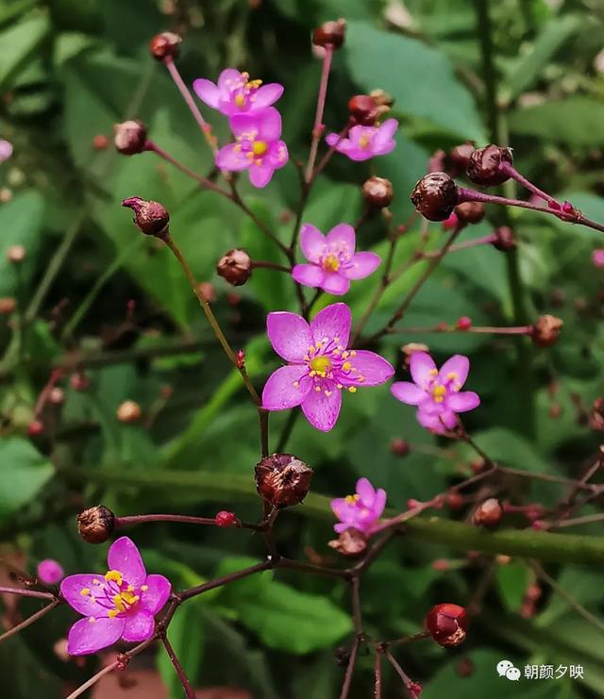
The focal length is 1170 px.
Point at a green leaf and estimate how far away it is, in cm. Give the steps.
Location: (412, 78)
Edge pixels: (346, 32), (483, 131)
Span in the image = √((483 - 346)² + (131 - 32)²) = 169 px
Actual span ≈ 2.2 cm
Depth = focal length · actual span / span in the image = 1170 · 2.2 / 169 = 15.2 cm
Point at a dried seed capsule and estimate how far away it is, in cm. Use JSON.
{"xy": [282, 479], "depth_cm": 8.6}
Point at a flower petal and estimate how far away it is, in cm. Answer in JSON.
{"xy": [93, 635], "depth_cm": 9.4}
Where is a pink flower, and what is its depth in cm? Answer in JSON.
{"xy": [318, 364], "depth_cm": 9.6}
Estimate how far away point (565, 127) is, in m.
0.17
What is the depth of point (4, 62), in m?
0.16
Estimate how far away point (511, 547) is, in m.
0.10
